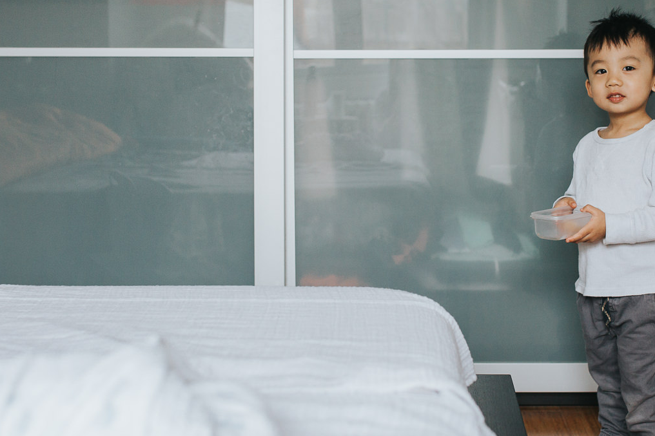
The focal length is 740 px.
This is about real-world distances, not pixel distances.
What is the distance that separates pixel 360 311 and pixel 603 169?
2.54ft

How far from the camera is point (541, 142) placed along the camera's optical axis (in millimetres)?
2157

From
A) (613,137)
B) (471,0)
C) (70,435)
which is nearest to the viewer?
(70,435)

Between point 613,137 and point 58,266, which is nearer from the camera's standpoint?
point 613,137

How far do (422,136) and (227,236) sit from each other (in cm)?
66

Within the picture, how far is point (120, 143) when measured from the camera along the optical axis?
2212 millimetres

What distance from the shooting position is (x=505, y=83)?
2142 millimetres

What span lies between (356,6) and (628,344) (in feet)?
3.89

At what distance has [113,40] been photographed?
217 cm

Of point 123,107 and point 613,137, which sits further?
point 123,107

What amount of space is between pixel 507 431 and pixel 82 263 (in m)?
1.43

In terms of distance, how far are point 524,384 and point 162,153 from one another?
1.30 meters

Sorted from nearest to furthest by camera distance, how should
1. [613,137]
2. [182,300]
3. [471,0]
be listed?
[182,300]
[613,137]
[471,0]

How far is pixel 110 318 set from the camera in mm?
1327

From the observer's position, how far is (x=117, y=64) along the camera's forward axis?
2186 mm

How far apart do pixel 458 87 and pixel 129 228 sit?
107cm

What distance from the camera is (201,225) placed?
2.24m

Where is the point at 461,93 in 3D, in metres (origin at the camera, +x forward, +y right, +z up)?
(2.16, 0.40, 0.37)

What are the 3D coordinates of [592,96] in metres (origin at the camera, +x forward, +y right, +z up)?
(1.77, 0.65, 0.30)

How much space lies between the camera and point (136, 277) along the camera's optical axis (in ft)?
7.43

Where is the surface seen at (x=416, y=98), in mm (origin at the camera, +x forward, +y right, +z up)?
(2163, 264, 355)

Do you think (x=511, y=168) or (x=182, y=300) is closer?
(x=182, y=300)

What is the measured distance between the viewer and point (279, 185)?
220cm
